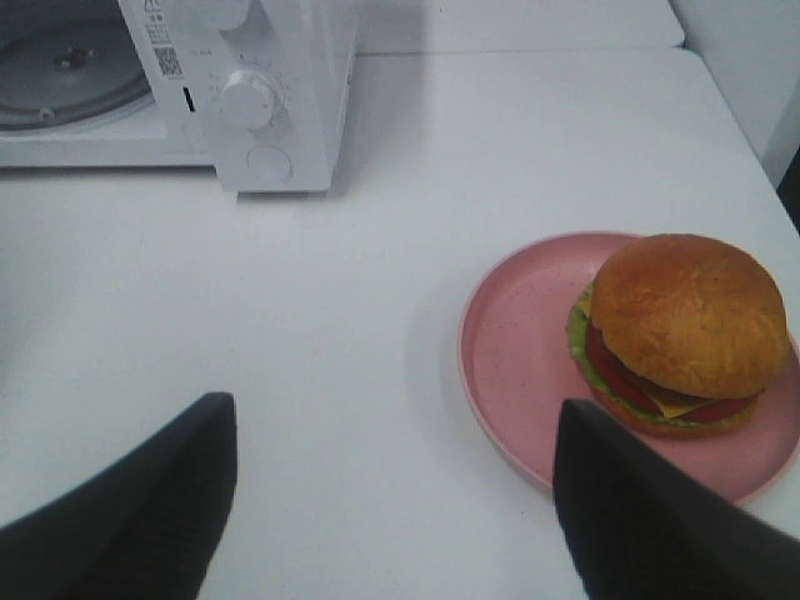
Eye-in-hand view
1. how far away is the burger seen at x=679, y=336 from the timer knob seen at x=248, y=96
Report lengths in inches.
That's roughly 12.3 inches.
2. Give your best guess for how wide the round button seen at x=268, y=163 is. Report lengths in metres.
It measures about 0.034 metres.
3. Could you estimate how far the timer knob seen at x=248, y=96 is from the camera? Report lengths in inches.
Approximately 17.1 inches.
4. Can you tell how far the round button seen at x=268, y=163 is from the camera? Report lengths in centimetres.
About 49.6 centimetres from the camera.
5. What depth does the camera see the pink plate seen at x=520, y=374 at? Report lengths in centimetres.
About 40.4 centimetres.
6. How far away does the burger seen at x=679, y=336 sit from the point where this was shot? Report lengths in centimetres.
32.1 centimetres, roughly.
